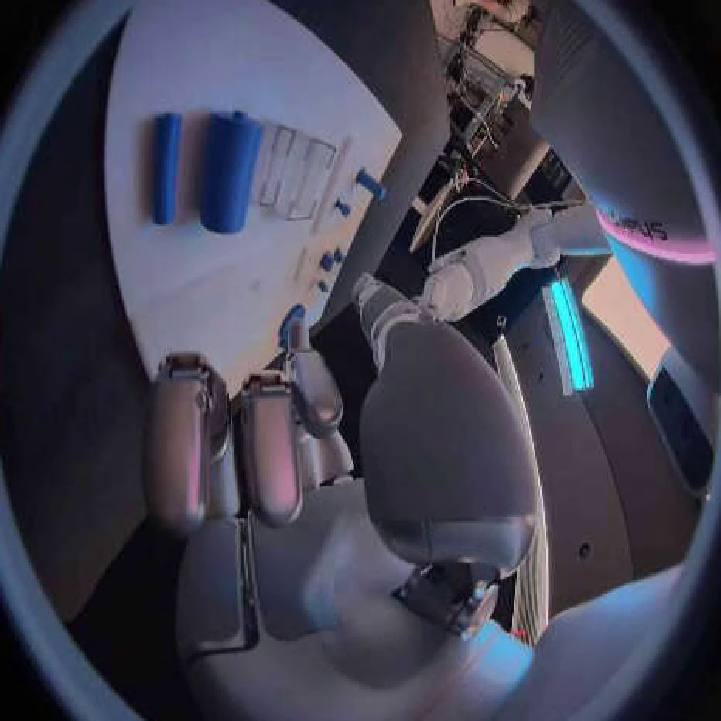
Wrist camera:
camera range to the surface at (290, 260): 253 mm
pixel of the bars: (228, 172)
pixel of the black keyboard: black keyboard not found
